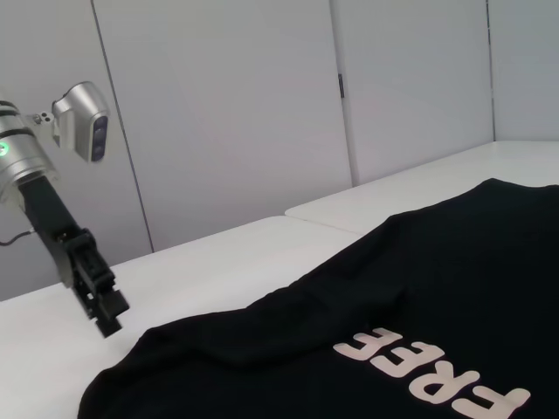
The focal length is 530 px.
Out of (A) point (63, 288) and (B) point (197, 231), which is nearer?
(A) point (63, 288)

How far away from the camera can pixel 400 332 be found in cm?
45.2

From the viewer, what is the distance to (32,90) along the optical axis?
70.2 centimetres

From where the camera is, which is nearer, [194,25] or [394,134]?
[194,25]

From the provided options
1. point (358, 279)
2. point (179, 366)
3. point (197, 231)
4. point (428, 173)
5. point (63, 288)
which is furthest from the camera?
point (428, 173)

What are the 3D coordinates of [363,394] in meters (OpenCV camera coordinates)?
(0.055, 0.129, 0.373)

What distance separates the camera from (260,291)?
58.9 cm

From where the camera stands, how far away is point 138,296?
639 millimetres

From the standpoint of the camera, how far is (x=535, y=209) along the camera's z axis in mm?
689

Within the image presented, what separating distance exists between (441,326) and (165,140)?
0.525 metres

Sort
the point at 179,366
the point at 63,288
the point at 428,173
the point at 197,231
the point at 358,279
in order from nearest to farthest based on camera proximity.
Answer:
the point at 179,366, the point at 358,279, the point at 63,288, the point at 197,231, the point at 428,173

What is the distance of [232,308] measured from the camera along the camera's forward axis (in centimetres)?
55.8

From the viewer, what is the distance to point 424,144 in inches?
43.06

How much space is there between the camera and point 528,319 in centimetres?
43.9

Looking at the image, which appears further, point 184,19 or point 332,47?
point 332,47

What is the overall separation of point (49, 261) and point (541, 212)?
661 mm

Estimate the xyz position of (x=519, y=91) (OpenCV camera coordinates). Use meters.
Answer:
(0.480, -0.246, 1.094)

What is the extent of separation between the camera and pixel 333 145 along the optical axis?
0.981 m

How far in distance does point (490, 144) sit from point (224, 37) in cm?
66.7

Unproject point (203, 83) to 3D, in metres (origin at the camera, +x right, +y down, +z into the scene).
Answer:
(-0.126, -0.200, 0.829)

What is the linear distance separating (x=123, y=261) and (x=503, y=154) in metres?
0.760

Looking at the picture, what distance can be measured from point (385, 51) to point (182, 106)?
1.366 ft

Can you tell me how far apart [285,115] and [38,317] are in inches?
19.77
